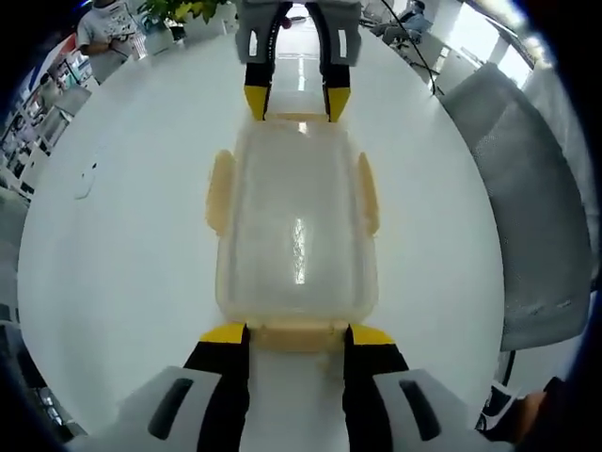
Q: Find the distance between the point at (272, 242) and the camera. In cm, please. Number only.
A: 12.4
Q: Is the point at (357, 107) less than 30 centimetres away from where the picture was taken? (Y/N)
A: Y
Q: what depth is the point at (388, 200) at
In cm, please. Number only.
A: 16.0
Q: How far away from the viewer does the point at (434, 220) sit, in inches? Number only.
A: 6.2
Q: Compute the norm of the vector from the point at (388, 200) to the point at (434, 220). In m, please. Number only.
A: 0.052
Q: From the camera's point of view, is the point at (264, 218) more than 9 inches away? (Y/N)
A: N
